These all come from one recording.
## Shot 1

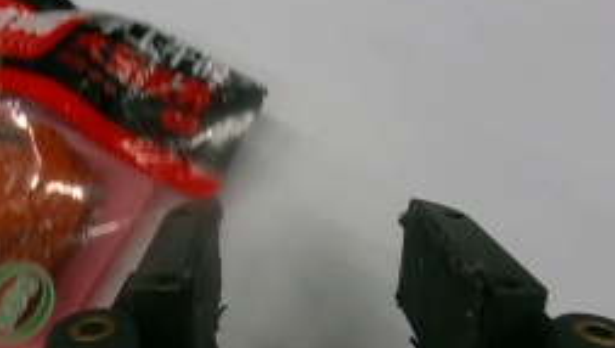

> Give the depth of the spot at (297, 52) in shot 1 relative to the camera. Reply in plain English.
About 20.5 cm from the camera.
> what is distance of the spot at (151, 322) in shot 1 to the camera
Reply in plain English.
Maybe 7.1 cm.
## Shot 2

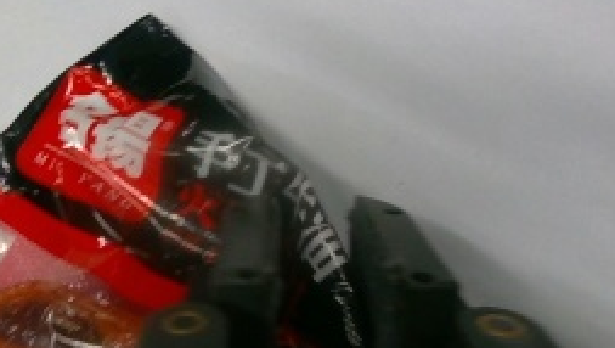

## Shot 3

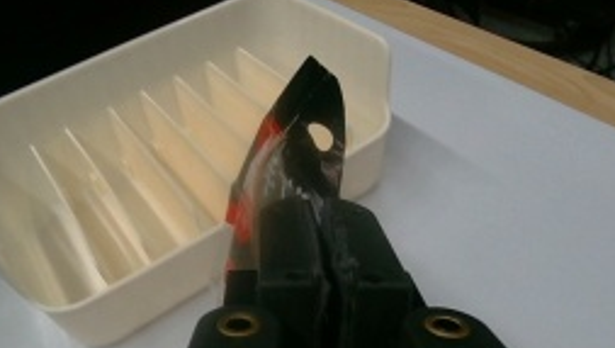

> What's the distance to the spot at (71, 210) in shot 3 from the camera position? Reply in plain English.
I'd say 34.2 cm.
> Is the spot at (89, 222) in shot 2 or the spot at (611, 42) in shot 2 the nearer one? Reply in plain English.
The closer one is the spot at (89, 222) in shot 2.
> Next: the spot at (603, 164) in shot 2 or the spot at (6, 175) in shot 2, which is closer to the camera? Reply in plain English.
The spot at (6, 175) in shot 2, I think.
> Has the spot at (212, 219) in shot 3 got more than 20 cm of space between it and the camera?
Yes
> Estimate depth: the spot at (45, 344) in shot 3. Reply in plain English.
It's 27.8 cm away.
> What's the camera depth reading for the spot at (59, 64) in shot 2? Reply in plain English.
Roughly 14.3 cm.
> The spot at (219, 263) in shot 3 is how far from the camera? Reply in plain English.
Approximately 28.4 cm.
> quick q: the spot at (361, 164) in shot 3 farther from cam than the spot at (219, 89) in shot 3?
No
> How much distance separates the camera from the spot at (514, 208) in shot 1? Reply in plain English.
About 17.9 cm from the camera.
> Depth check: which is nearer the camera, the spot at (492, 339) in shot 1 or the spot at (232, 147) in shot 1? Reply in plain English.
The spot at (492, 339) in shot 1 is closest.
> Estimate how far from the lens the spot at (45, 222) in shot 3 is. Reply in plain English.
The spot at (45, 222) in shot 3 sits about 33.8 cm away.
